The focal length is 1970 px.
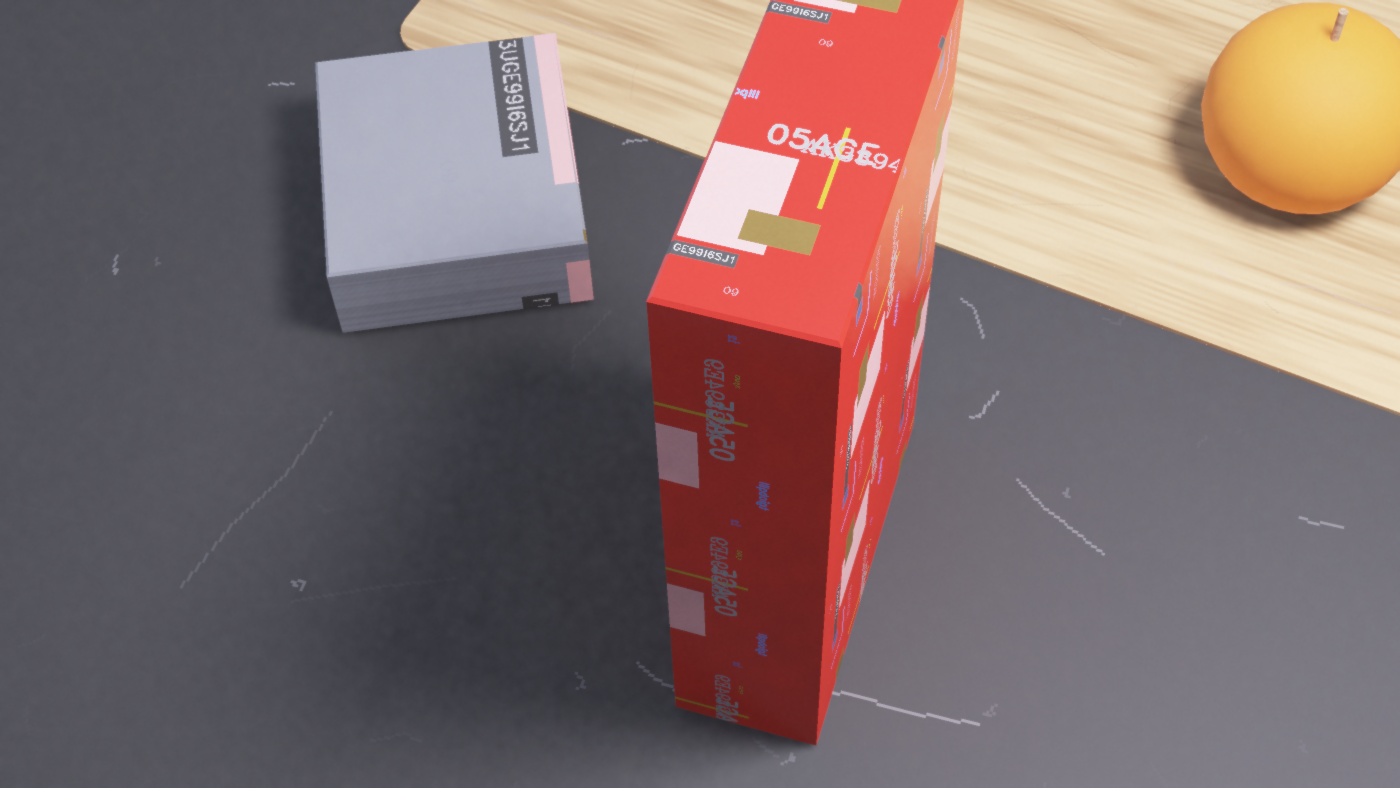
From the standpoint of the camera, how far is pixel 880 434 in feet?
1.487

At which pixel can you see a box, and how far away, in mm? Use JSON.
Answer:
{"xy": [449, 183], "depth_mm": 553}

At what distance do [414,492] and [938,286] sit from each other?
0.524 feet

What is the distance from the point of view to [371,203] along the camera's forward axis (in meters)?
0.549

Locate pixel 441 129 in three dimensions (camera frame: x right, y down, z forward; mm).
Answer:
(-74, -76, 564)

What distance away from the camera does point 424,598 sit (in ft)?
1.673

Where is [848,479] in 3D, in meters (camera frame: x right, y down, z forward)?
(0.031, 0.018, 0.409)

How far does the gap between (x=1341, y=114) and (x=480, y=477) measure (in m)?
0.252

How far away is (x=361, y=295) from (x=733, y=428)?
0.196 m

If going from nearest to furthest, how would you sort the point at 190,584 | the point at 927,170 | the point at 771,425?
the point at 771,425, the point at 927,170, the point at 190,584

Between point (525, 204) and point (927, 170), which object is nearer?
point (927, 170)

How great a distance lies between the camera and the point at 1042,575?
510 mm

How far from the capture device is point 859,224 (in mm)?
362

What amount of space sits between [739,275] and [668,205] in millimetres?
231

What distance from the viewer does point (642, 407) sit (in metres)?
0.543

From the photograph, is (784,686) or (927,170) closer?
(927,170)

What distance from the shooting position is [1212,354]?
1.800 ft

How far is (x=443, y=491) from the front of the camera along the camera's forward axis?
1.734 ft
